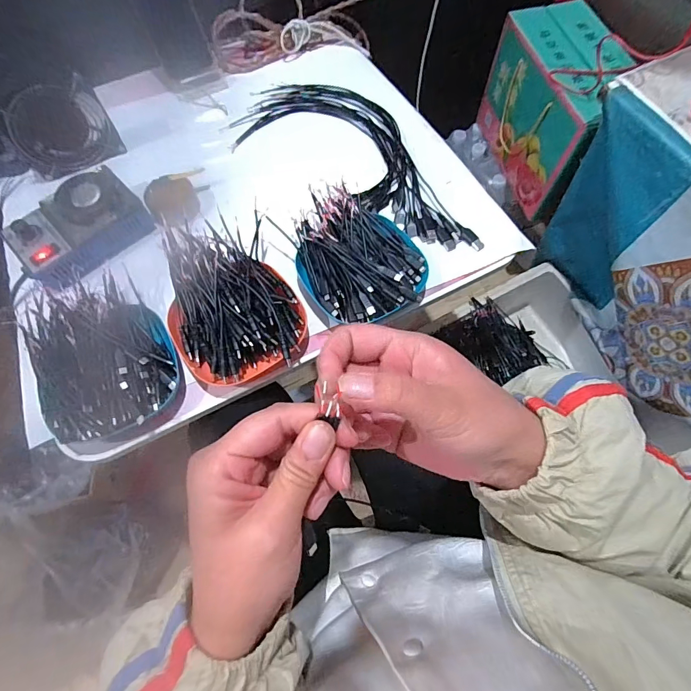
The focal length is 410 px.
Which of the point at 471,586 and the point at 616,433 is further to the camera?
the point at 471,586

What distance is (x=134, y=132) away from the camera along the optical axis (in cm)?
60.4

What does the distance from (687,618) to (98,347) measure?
500mm

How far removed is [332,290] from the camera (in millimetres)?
460

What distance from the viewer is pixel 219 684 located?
190 mm

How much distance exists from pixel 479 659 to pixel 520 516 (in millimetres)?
80

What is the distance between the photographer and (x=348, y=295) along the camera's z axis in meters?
0.46

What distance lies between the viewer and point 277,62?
66.8cm

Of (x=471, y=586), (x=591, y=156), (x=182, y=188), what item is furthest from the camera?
(x=591, y=156)

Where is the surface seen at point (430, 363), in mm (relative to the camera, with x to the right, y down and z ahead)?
(47, 10, 226)

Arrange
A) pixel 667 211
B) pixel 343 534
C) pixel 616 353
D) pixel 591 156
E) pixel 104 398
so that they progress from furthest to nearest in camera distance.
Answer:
1. pixel 616 353
2. pixel 591 156
3. pixel 667 211
4. pixel 343 534
5. pixel 104 398

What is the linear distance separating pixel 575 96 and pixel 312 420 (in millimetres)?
797

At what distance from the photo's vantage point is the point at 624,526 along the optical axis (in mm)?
251

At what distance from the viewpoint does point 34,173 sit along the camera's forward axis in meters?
0.59

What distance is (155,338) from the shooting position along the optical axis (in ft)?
1.46

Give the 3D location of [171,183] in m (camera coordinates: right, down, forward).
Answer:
(-0.229, -0.213, 0.535)

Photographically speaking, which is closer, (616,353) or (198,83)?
(198,83)

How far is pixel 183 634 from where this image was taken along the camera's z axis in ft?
0.65

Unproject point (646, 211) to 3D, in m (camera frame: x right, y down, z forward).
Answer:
(0.464, -0.208, 0.629)

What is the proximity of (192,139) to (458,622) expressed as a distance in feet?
2.17

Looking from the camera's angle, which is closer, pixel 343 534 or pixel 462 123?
pixel 343 534

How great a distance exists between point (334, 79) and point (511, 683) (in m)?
0.74

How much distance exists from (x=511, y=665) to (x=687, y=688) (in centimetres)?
7.5
